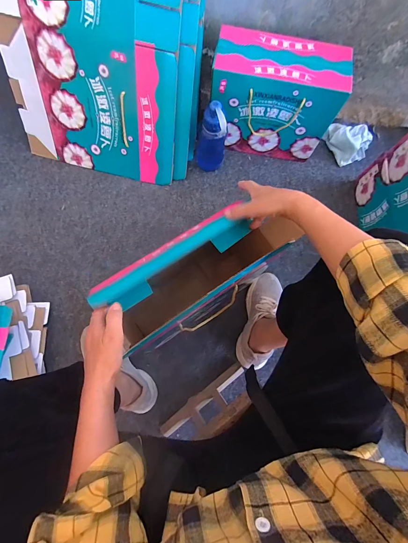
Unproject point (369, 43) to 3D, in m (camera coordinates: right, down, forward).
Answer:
(0.466, -0.642, 0.747)

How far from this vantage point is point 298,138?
801 mm

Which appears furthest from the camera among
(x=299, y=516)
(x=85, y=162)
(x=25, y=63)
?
(x=85, y=162)

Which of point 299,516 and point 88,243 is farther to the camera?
point 88,243

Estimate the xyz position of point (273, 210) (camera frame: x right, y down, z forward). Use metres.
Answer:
(0.104, -0.091, 0.392)

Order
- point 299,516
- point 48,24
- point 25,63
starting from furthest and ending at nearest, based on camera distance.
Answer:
point 25,63, point 48,24, point 299,516

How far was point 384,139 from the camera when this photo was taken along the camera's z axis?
931 millimetres

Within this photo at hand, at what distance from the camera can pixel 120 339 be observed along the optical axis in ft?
1.20

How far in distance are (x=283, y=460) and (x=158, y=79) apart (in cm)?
76.4

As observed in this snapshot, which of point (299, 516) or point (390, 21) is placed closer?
point (299, 516)

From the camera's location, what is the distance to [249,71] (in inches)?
25.23

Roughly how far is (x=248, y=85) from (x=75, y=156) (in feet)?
1.77

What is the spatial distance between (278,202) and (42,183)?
76.7 centimetres

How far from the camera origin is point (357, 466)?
0.760 feet

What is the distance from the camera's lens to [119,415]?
66.5cm

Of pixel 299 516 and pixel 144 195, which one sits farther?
pixel 144 195

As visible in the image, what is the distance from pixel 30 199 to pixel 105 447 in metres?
0.77

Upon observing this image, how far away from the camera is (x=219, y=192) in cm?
85.1

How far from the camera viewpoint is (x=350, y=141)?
860mm

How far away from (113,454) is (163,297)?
46.1cm

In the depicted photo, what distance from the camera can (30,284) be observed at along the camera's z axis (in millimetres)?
744

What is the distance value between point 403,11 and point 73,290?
3.694 ft

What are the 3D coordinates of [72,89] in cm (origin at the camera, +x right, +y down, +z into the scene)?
(-33.8, -46.9, 68.1)
